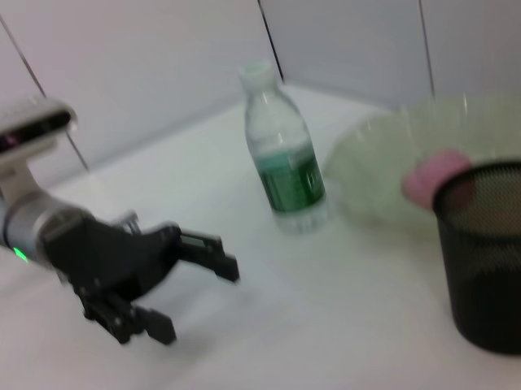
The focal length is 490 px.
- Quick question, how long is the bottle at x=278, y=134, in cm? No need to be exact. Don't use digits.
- seventeen centimetres
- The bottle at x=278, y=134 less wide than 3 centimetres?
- no
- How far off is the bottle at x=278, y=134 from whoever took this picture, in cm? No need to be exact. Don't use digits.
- forty-four centimetres
